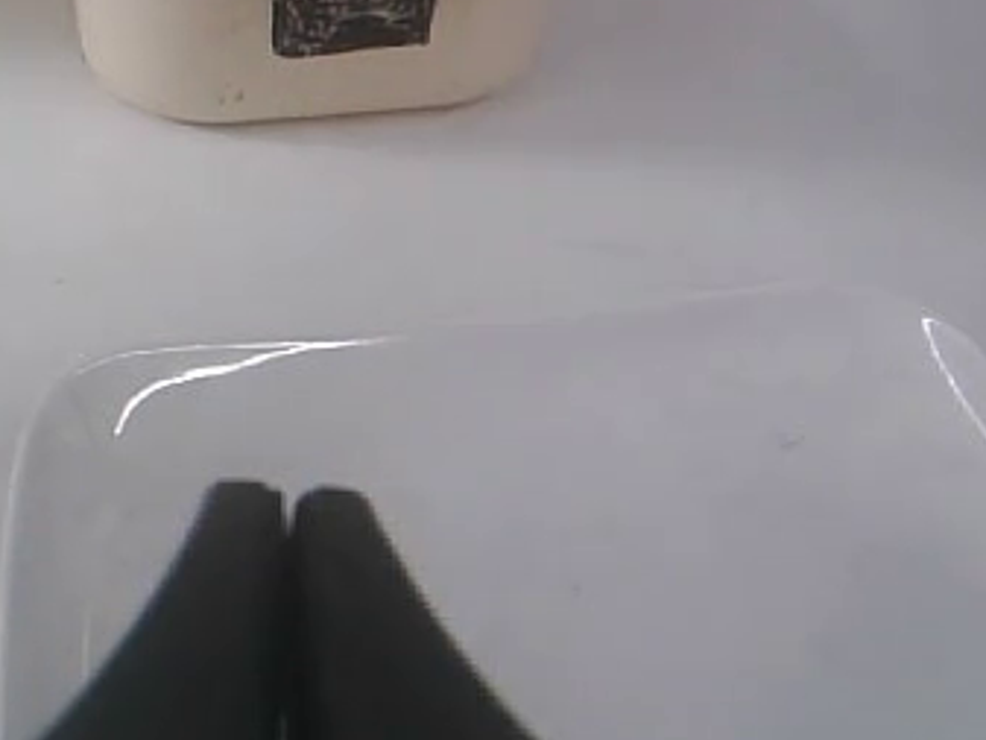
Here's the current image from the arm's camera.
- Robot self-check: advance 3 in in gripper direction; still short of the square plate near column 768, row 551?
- yep
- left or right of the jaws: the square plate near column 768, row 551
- right
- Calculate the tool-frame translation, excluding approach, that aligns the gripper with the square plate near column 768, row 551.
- 4.5 in to the right, 4.7 in down
